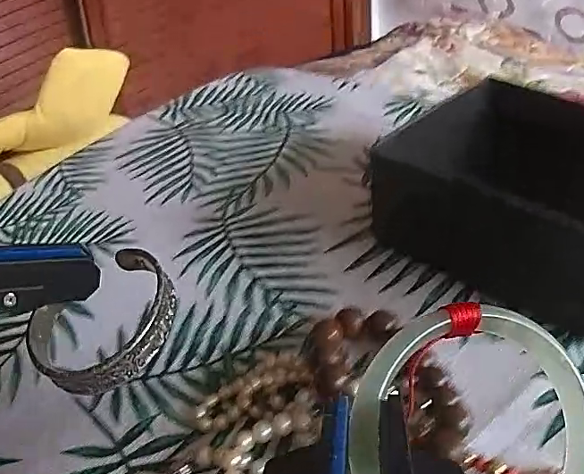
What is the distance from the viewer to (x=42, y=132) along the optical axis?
63.0 centimetres

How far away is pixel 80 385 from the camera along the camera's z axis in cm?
23.4

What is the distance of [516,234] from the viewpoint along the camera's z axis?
0.214 metres

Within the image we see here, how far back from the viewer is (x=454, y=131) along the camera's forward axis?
310mm

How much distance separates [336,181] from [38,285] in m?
0.205

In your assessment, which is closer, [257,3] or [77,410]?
[77,410]

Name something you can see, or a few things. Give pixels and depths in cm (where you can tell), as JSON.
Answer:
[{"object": "jade-green bangle", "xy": [554, 379]}, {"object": "cuff", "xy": [135, 338], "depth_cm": 25.5}, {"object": "yellow toy", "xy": [44, 138], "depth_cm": 63.8}]

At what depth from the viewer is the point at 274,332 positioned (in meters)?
0.248

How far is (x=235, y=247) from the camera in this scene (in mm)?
303

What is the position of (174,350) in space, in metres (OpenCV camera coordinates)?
(-0.055, 0.051, 0.246)

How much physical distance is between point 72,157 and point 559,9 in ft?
6.524

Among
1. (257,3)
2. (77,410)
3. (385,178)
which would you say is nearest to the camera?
(77,410)

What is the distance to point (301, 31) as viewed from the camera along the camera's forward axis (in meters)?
1.301

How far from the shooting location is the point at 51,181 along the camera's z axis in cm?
39.5

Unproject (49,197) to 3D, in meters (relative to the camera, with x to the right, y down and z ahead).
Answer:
(-0.179, -0.031, 0.377)

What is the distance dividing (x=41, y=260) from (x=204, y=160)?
209 millimetres

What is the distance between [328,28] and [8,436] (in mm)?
1338

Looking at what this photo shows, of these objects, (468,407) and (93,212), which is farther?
(93,212)
